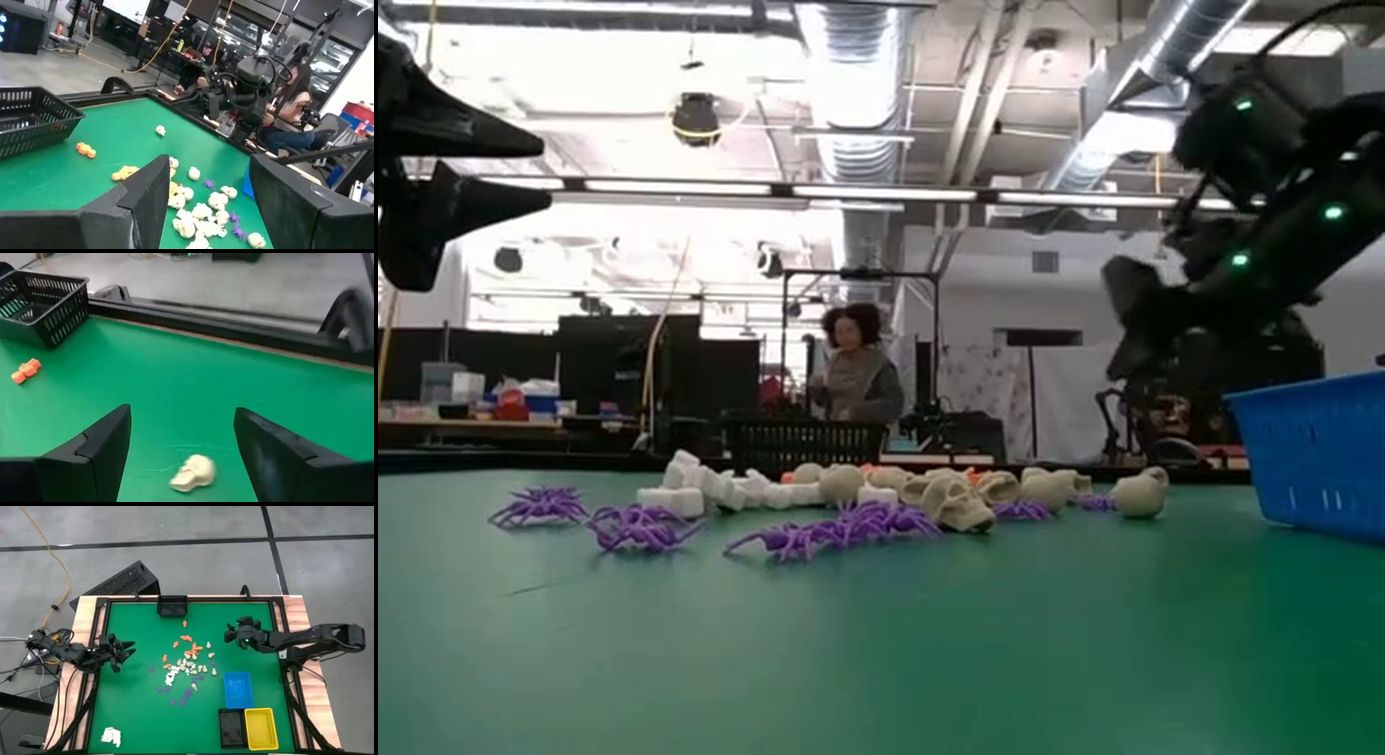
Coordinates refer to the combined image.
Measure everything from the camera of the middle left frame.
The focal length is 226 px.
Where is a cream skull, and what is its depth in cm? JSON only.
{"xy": [193, 474], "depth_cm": 16.2}
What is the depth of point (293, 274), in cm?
172.2
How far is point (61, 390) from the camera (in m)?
0.246
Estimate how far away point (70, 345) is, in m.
0.300
